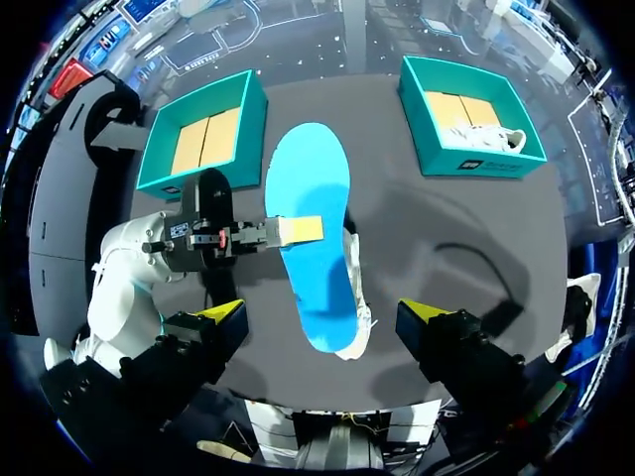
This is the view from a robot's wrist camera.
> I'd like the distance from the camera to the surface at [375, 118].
50.3 centimetres
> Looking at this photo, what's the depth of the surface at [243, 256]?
49.7 centimetres
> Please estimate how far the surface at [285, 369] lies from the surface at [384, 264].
36.1 centimetres
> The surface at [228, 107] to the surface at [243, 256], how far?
47.7 centimetres
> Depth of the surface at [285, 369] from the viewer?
44.0 centimetres
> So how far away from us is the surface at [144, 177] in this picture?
45.0 centimetres
